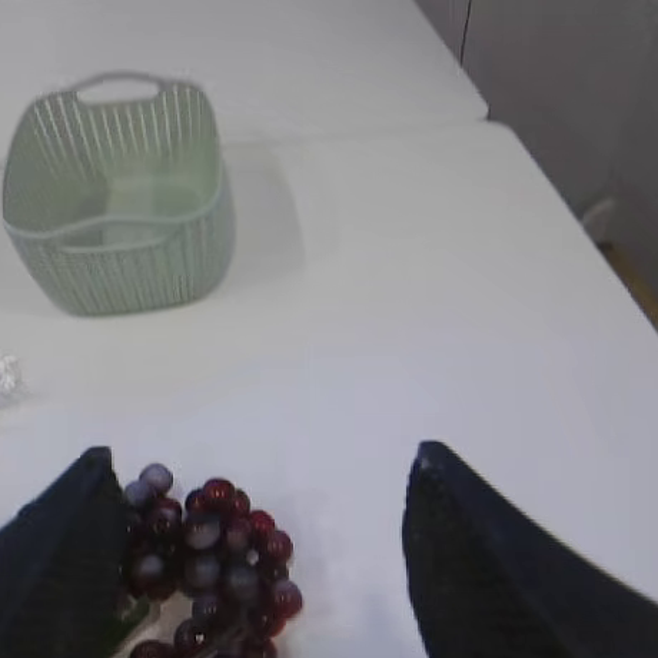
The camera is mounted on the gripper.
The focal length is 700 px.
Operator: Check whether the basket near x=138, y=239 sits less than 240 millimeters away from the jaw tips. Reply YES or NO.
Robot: NO
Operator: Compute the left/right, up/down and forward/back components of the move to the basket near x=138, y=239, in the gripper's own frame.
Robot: 73 millimeters left; 71 millimeters down; 341 millimeters forward
